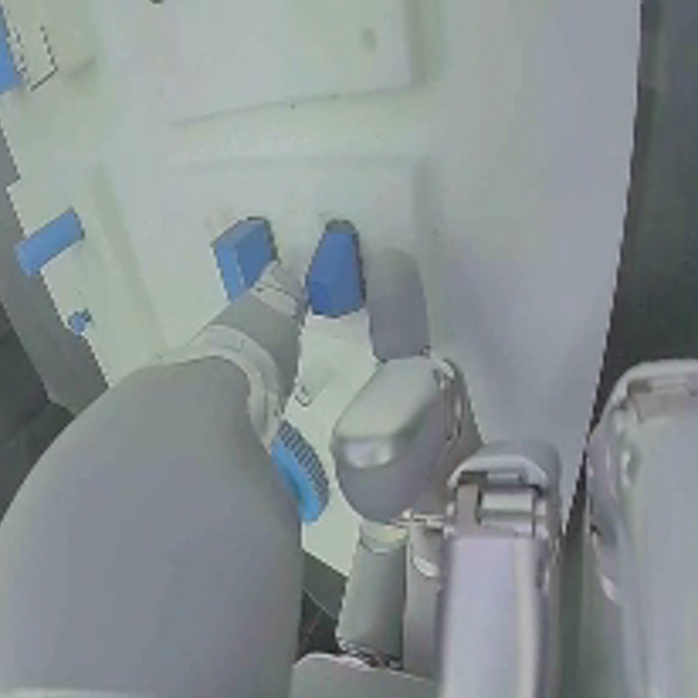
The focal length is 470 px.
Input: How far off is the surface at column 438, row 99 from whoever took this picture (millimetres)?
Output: approx. 112 millimetres
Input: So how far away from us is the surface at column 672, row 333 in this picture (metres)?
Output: approx. 0.114 metres
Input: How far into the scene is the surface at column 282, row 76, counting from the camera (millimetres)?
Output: approx. 126 millimetres
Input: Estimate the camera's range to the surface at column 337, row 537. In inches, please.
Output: approx. 9.6 inches
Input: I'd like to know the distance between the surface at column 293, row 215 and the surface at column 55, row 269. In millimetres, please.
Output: approx. 241 millimetres
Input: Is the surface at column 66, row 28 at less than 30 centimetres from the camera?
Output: yes
